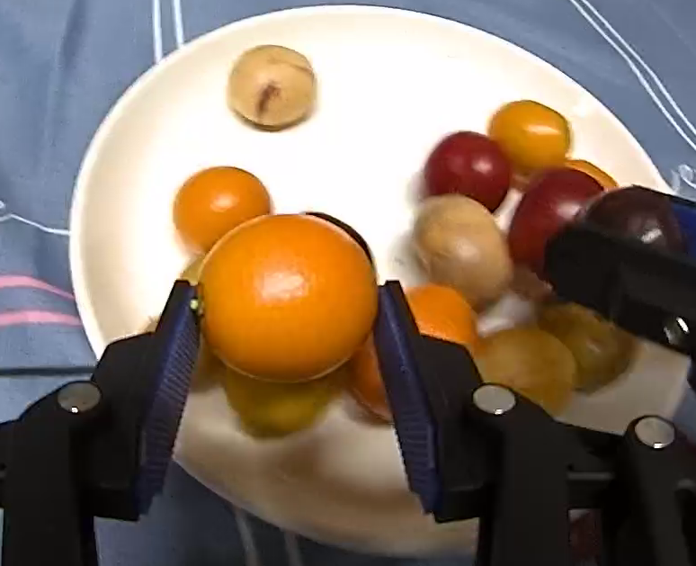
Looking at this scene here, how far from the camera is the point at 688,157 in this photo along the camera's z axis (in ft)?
0.952

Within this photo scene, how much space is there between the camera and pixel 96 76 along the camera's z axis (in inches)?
9.88

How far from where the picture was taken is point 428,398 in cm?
9.2

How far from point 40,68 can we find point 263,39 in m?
0.123

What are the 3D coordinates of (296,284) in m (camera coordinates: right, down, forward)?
(-0.010, 0.000, 0.110)

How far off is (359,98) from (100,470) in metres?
0.230

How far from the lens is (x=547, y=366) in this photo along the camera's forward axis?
0.169 metres

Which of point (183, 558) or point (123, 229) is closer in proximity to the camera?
point (183, 558)

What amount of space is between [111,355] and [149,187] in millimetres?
129

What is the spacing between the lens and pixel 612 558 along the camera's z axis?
6.9 cm

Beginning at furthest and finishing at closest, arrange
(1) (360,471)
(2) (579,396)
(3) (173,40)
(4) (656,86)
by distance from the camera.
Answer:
(4) (656,86) > (3) (173,40) > (2) (579,396) > (1) (360,471)

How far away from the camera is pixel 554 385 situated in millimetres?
169

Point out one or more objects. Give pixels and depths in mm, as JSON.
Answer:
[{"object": "white plate", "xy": [375, 41], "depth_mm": 267}]

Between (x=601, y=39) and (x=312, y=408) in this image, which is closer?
(x=312, y=408)

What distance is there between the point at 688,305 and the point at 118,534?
16.6cm

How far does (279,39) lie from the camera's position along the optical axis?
0.249 meters

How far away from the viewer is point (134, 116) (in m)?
0.205

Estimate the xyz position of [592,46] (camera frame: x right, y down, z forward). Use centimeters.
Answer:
(17.5, -15.3, 33.3)
